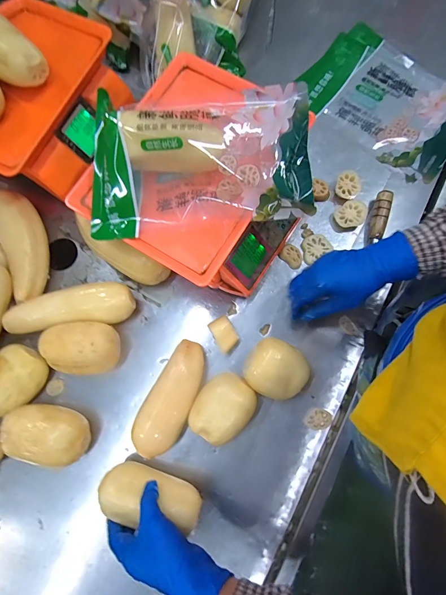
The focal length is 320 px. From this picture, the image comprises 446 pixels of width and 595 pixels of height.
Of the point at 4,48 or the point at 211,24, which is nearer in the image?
the point at 4,48

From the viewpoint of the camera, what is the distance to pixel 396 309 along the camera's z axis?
41.5cm

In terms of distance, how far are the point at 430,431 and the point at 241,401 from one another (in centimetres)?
27.8

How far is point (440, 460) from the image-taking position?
180mm

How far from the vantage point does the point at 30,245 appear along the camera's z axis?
508 mm

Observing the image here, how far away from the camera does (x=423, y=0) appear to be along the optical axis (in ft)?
2.16

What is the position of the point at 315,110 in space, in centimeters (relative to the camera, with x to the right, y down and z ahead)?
(17.7, -35.5, 61.5)

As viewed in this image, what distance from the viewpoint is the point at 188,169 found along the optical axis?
0.43 metres

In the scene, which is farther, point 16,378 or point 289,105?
point 16,378

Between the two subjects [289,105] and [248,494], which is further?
[248,494]

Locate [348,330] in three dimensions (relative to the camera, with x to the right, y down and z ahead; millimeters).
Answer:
(198, 52, 512)

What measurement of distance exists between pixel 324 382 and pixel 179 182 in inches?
14.29

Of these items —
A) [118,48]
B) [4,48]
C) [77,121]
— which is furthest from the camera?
[118,48]

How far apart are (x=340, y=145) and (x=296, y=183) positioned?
27.4 centimetres

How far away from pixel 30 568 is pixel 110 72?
0.77 m

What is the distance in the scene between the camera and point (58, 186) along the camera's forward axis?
52.9 cm

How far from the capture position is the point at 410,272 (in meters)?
0.38

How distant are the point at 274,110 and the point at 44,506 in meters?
0.63

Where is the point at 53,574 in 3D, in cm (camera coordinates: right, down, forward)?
(-23.8, 38.9, 45.4)

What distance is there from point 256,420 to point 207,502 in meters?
0.14

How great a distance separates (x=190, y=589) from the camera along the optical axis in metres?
0.33

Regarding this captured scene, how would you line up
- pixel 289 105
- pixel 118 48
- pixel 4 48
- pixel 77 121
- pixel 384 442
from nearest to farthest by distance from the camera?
pixel 384 442 → pixel 289 105 → pixel 4 48 → pixel 77 121 → pixel 118 48

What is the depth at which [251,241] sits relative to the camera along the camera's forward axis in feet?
1.59
